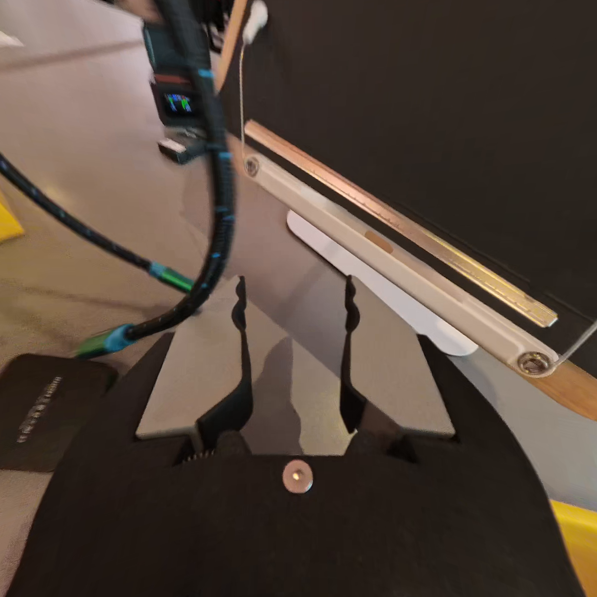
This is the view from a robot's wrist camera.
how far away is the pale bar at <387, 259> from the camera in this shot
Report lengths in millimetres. 140
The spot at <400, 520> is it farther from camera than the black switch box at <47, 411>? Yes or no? no
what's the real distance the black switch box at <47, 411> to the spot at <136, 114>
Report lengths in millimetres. 390
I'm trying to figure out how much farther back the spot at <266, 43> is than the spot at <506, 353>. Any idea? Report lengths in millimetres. 42
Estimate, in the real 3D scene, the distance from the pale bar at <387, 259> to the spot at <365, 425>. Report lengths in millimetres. 95
